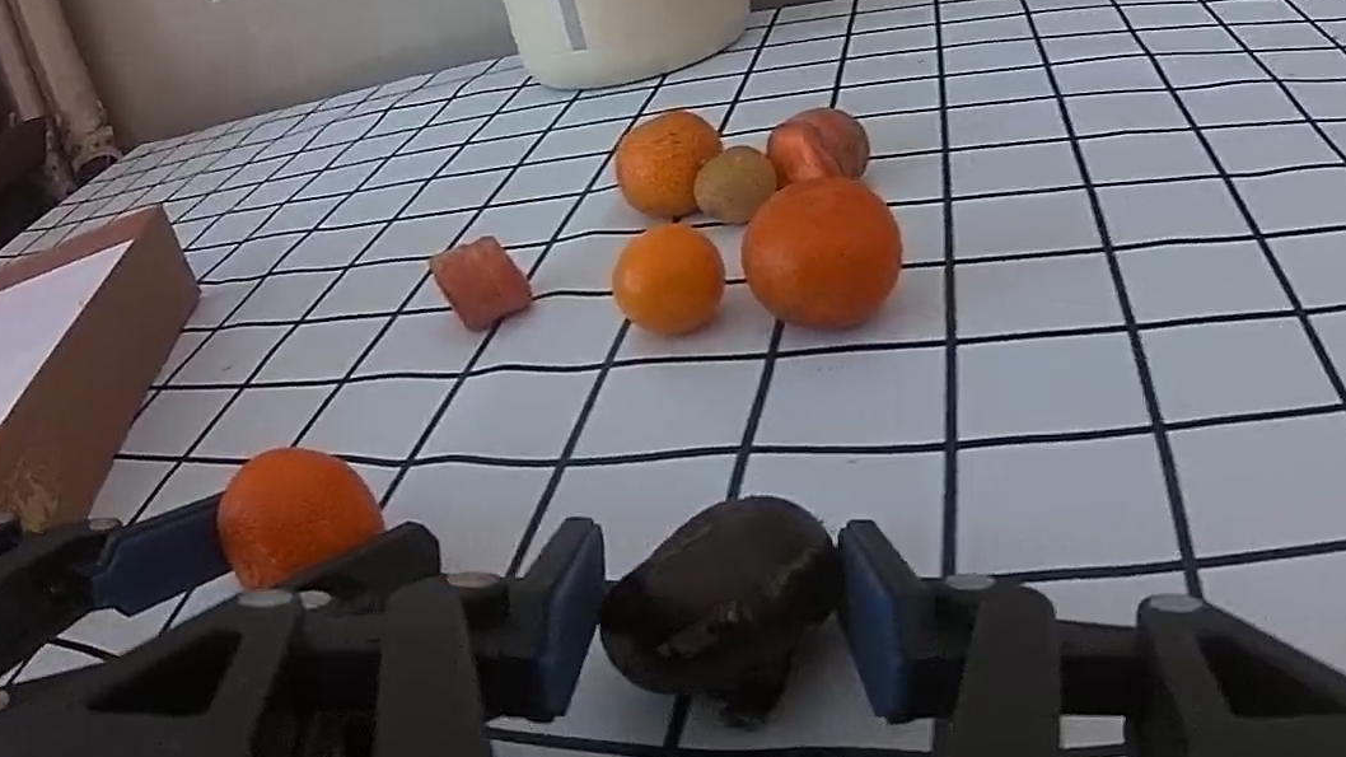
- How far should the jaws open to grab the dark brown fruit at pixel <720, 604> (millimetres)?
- It's about 25 mm across.
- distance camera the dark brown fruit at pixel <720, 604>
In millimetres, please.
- Estimated at 122 mm.
